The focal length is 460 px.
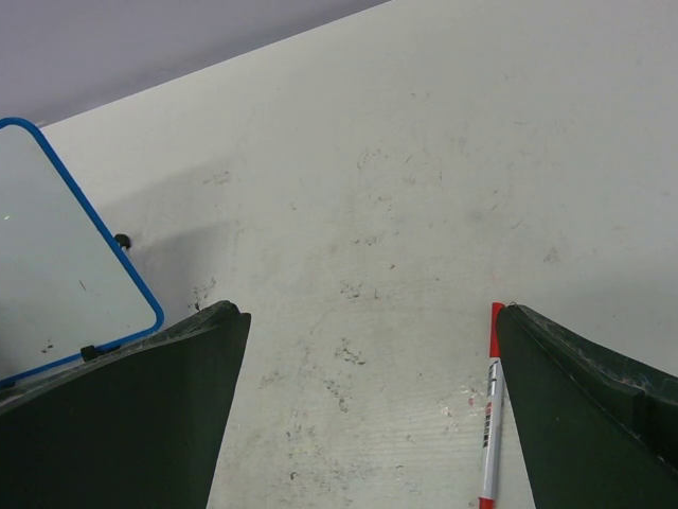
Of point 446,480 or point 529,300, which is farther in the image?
point 529,300

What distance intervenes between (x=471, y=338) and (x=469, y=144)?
186 mm

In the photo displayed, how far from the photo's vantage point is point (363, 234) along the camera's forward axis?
0.430m

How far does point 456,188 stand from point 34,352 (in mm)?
445

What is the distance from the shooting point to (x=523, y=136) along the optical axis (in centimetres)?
40.4

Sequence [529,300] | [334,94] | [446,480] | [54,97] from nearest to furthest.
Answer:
1. [446,480]
2. [529,300]
3. [334,94]
4. [54,97]

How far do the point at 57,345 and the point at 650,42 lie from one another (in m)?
0.631

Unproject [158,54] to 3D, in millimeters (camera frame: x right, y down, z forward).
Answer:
(-247, -275, 653)

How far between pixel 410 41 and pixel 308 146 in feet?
0.551

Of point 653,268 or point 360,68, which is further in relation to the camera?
point 360,68

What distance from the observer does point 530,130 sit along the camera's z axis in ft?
1.325

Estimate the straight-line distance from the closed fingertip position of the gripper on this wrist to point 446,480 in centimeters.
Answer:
22.4

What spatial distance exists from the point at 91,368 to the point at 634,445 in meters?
0.096

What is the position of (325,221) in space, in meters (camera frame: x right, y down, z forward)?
(-0.012, -0.033, 0.455)

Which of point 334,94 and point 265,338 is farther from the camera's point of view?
point 334,94

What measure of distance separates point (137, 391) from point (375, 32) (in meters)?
0.550

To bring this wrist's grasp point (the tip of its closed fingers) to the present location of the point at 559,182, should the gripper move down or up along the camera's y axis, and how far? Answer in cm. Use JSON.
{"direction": "up", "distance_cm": 7.8}

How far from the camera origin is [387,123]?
0.477m

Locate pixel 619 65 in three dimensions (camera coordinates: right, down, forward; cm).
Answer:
(25.5, -17.2, 39.4)

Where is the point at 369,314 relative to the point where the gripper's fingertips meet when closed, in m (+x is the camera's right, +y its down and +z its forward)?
(0.016, 0.033, 0.244)

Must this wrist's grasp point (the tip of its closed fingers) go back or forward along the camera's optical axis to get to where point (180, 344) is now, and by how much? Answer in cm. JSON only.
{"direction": "back", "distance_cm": 4.5}

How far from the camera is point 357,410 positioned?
1.182 ft

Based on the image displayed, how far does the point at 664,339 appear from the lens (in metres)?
0.291

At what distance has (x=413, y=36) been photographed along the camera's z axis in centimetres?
51.6

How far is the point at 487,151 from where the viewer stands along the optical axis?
0.413 meters

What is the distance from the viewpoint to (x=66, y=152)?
0.707m

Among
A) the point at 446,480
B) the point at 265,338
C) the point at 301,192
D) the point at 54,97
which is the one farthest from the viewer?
the point at 54,97
